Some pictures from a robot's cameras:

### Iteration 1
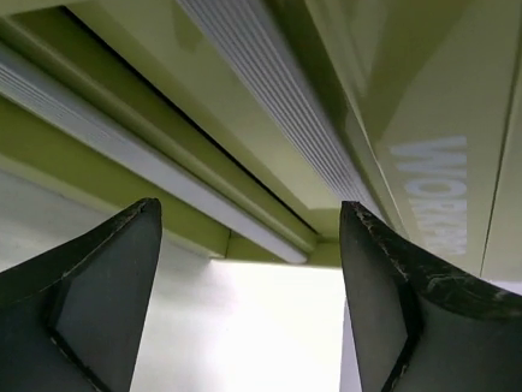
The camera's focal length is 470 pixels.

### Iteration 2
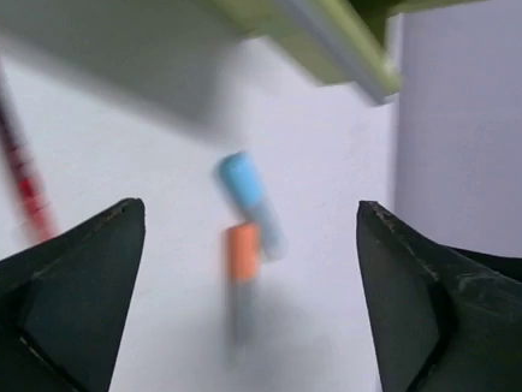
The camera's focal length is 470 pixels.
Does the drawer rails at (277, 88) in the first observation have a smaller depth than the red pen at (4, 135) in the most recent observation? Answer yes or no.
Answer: Yes

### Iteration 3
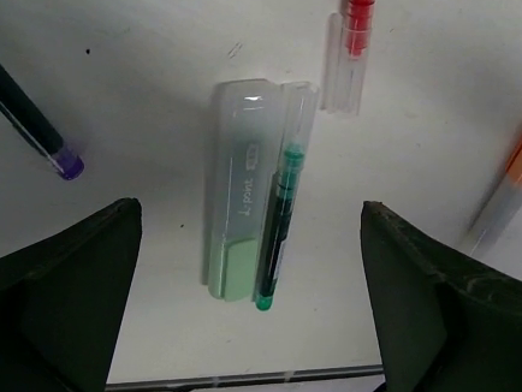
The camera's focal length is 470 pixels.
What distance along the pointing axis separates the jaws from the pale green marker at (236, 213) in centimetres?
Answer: 3.8 centimetres

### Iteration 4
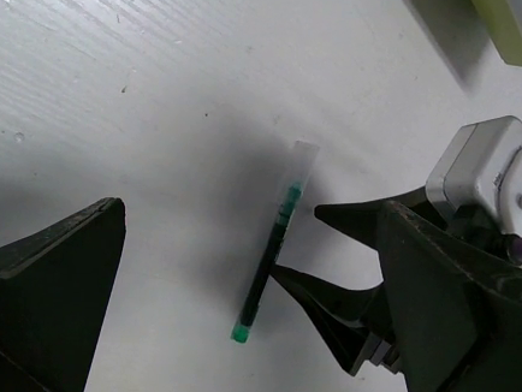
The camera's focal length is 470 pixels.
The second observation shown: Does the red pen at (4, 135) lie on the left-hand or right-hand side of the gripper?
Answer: Left
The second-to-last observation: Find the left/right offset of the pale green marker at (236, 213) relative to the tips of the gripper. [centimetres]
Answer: Left 0.8 centimetres
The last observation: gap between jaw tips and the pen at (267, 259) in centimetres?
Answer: 17.3 centimetres
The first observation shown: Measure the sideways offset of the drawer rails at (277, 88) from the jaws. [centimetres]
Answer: Right 0.8 centimetres
